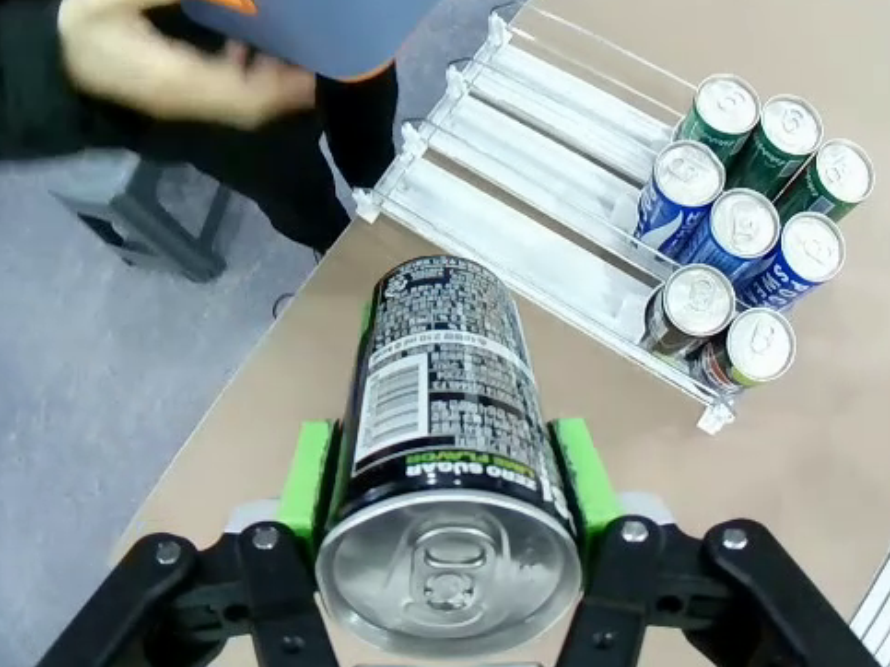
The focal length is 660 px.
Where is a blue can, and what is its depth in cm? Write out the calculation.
Location: (686, 185)
Opposite edges: (648, 182), (708, 211)
Apparent size = sqrt((708 - 648)**2 + (211 - 182)**2) = 67 px
Real size ~ 4.8 cm
Depth = focal length * real size / apparent size = 660 * 4.8 / 67 = 47.3 cm
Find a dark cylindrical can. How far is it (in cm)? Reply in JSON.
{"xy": [693, 306], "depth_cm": 43.6}
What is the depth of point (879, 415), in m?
0.505
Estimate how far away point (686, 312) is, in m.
0.436
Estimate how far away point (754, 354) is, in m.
0.419
